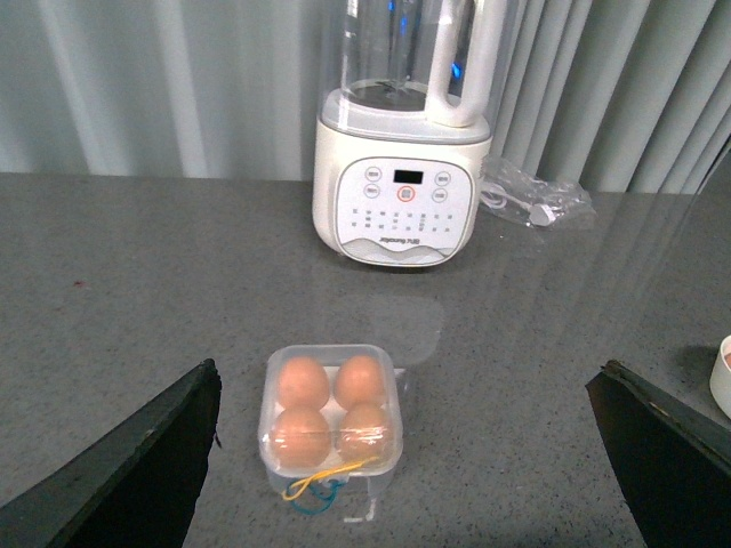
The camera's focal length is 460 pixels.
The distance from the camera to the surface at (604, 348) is 19 in.
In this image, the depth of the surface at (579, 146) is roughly 32 in.
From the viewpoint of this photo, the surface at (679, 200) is 34 in away.
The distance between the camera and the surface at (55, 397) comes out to 15 in.
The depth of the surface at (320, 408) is 13 in.
